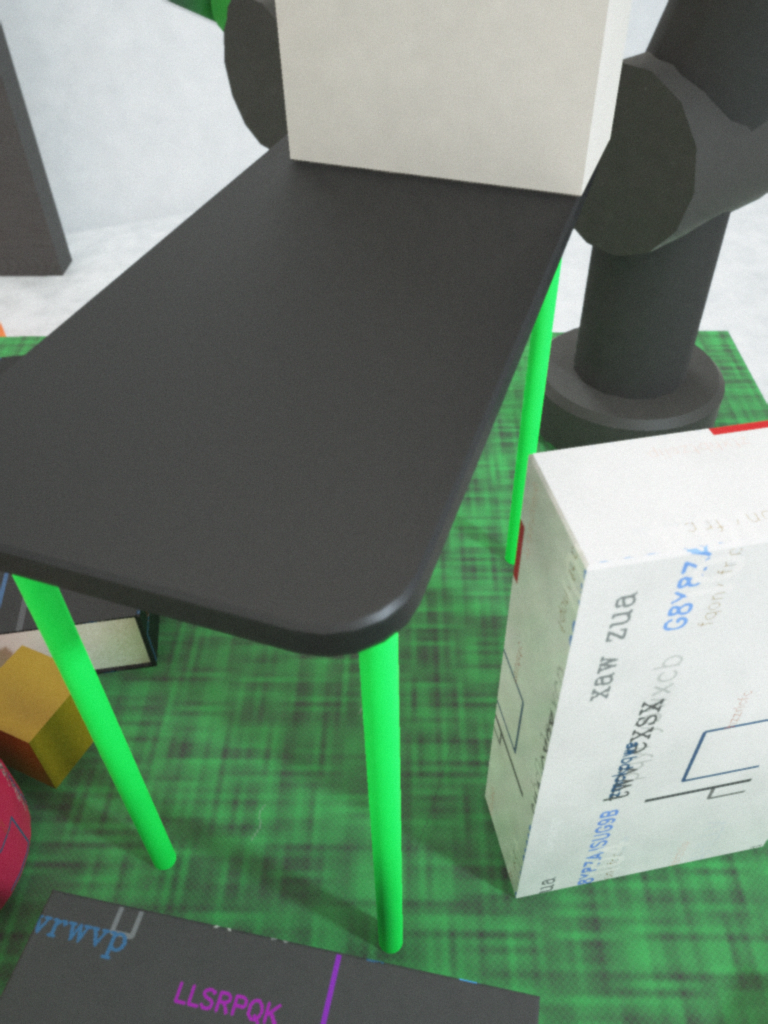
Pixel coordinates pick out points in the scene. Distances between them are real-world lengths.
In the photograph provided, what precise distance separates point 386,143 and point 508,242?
6.1 cm

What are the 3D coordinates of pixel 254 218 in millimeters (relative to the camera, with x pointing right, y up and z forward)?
(-38, 86, 242)

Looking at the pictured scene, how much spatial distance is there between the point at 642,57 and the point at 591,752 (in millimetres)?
280

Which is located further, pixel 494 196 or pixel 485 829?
pixel 485 829

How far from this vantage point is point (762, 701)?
0.735ft

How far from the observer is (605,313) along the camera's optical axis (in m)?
0.417

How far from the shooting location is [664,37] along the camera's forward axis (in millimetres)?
332

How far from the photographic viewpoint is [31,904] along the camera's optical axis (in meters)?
0.289

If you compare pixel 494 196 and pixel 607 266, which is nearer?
pixel 494 196

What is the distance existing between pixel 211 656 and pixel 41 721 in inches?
3.15

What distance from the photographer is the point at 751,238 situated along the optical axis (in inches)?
95.27

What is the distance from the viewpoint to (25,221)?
2229 mm

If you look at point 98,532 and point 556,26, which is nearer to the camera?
point 98,532

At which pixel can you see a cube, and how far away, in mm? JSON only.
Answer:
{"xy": [39, 719], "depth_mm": 305}

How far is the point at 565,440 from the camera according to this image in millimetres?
451

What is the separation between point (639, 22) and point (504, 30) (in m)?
3.110

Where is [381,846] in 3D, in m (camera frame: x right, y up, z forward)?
(-0.001, -0.089, 0.221)

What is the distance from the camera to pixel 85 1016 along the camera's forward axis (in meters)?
0.196
